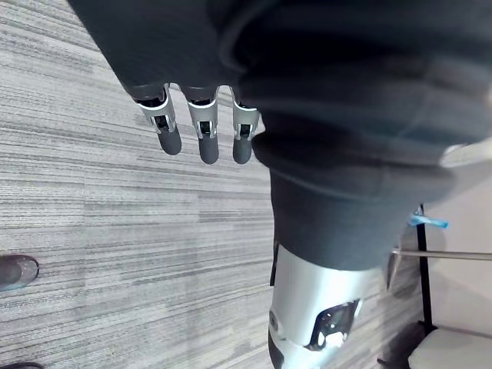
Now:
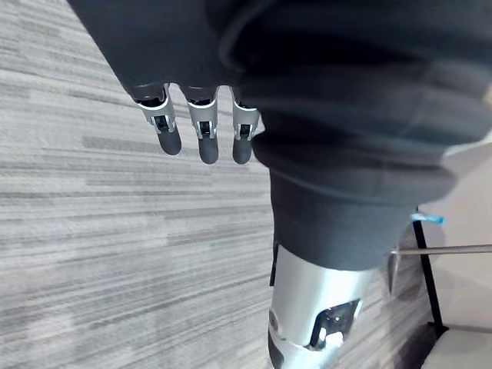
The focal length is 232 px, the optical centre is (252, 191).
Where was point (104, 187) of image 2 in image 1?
[151, 163]
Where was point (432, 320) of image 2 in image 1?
[422, 320]
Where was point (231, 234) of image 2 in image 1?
[252, 217]
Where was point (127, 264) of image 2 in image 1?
[165, 233]
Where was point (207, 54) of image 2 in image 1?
on the gripper
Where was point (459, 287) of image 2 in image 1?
[452, 290]
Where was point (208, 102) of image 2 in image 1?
on the gripper
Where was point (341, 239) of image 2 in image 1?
on the gripper
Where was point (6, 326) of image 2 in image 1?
[66, 274]
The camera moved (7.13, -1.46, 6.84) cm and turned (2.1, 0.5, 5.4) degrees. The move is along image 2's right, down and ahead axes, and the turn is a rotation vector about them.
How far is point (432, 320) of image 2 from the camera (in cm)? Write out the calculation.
In image 1: (422, 320)
Lens distortion: small
Without the rotation = (422, 320) rotated by (-2.1, -0.5, -5.4) degrees = (434, 314)
Shift in y = 314 - 320 = -6 px, too small to triangulate
Depth: about 162.6 cm
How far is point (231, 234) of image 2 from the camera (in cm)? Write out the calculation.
In image 1: (252, 217)
Lens distortion: small
Without the rotation = (252, 217) rotated by (-2.1, -0.5, -5.4) degrees = (253, 226)
Shift in x = 253 - 231 = 22 px
Pixels from centre = 253 - 252 = 1 px
Depth = (focal length * move right - pixels from centre * move ahead) / shift = (232 * 7.13 - 1 * 6.84) / 22 = (1654.16 - 6.84) / 22 = 1647.32 / 22 = 74.9 cm
